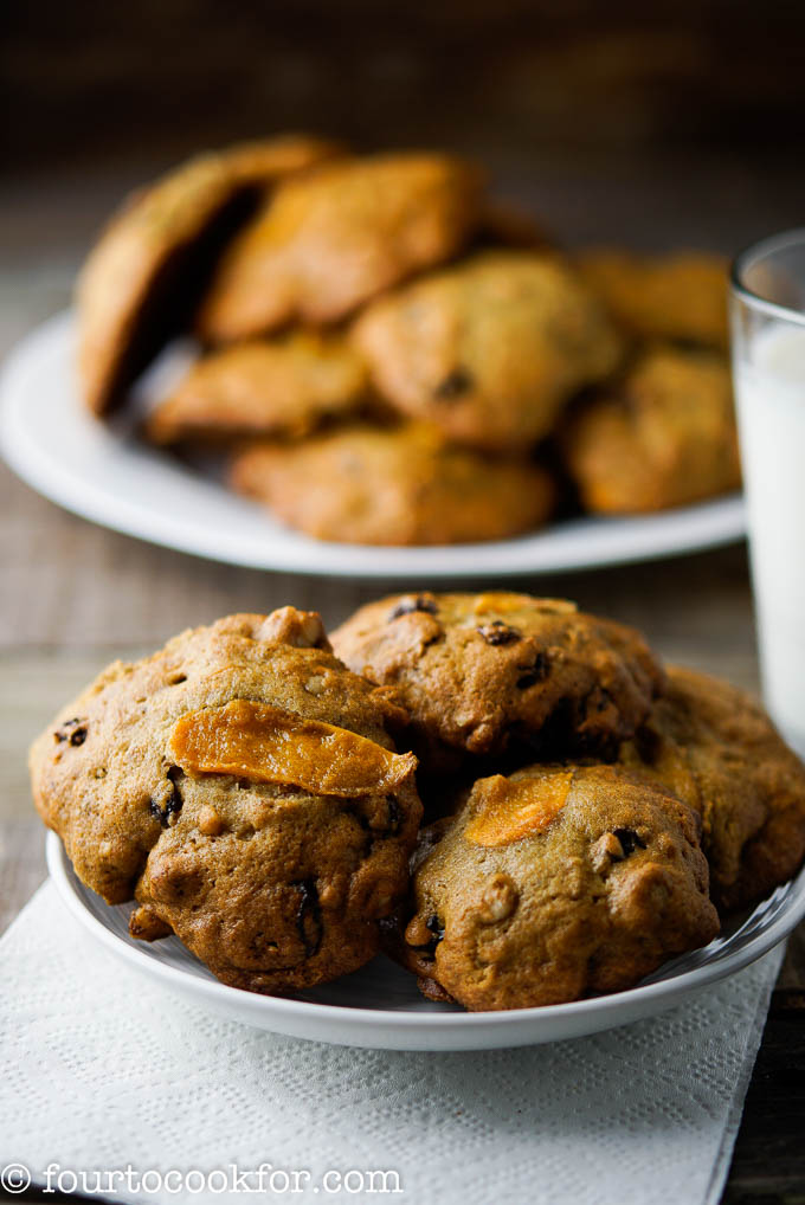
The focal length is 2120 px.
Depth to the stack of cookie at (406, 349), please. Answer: Estimated at 621mm.
